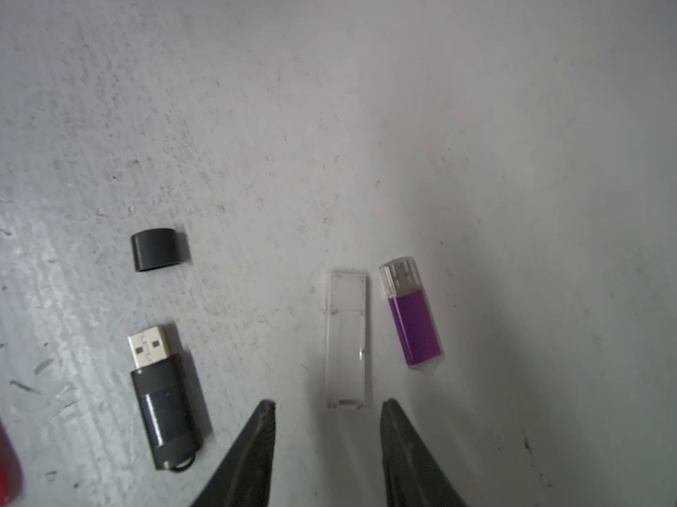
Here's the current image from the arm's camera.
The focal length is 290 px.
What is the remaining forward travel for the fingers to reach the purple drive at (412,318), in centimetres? 4.7
